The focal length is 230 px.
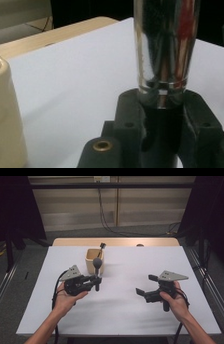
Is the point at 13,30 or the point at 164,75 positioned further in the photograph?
the point at 13,30

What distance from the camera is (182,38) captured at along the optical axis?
7.4 centimetres

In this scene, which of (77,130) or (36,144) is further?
(77,130)

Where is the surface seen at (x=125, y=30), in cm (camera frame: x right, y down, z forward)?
(3.4, -12.7, 56.6)

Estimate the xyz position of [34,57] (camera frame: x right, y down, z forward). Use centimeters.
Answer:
(-13.1, -4.5, 42.0)

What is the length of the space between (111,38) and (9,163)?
36.3 centimetres

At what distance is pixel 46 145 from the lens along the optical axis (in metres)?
0.26

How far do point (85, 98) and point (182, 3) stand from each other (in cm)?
27.2

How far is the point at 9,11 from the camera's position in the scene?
5.222ft

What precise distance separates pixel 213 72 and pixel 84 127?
10.71 inches

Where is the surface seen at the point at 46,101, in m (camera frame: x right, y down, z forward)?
(-0.085, 0.024, 0.319)

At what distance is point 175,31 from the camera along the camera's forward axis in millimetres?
73

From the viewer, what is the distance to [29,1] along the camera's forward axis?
1.69m

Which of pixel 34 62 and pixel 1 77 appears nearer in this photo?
pixel 1 77

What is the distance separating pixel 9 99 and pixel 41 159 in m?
0.09

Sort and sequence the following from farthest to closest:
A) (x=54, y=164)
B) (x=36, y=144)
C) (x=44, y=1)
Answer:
1. (x=44, y=1)
2. (x=36, y=144)
3. (x=54, y=164)

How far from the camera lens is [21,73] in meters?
0.37

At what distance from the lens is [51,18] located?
1937 millimetres

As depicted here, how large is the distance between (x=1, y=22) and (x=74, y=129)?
4.998 feet

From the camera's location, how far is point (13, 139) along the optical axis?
0.654 ft

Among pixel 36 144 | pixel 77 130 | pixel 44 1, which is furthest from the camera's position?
pixel 44 1

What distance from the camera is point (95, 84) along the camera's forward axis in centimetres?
36.2

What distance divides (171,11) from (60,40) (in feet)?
1.61
